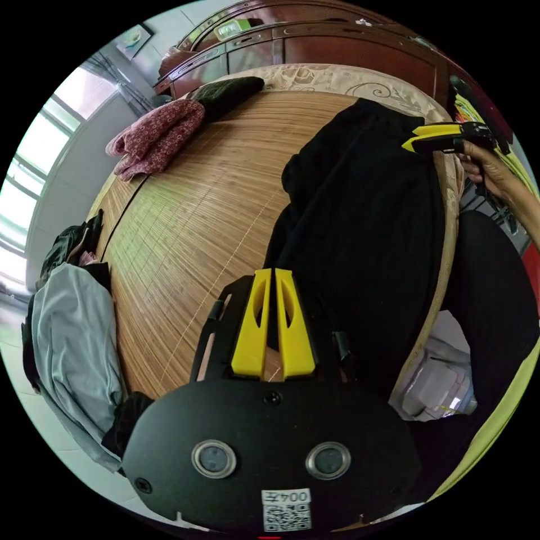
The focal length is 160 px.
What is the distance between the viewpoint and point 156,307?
0.820ft

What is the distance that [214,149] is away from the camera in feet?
1.03

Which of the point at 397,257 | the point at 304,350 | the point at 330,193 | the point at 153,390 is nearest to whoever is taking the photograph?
the point at 304,350

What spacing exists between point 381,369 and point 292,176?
0.28 meters

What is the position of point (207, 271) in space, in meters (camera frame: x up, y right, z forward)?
(0.005, -0.098, 0.234)

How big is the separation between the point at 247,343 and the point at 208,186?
0.32m

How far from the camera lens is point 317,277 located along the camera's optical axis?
18.2 cm

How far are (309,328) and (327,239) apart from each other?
0.13 m

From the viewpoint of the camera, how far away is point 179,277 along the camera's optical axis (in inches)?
9.77

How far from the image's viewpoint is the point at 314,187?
0.20 metres

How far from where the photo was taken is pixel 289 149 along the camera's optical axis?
249mm

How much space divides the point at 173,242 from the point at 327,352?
1.028ft

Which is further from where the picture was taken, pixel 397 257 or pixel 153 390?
pixel 153 390

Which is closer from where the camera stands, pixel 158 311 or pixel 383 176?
pixel 383 176

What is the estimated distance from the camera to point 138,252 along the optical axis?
305 millimetres

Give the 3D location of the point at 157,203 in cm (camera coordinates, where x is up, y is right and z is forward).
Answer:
(18.3, -29.4, 32.4)

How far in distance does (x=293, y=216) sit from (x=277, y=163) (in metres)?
0.13

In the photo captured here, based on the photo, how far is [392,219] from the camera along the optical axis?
15.7 cm

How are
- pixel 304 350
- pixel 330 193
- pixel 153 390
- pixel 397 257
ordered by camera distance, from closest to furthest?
pixel 304 350 < pixel 397 257 < pixel 330 193 < pixel 153 390

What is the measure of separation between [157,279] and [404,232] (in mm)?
405

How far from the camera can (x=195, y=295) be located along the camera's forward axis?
231 mm

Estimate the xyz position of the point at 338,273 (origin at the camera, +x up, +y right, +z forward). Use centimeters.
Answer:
(0.2, 7.5, 17.0)

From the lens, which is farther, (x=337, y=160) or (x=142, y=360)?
(x=142, y=360)
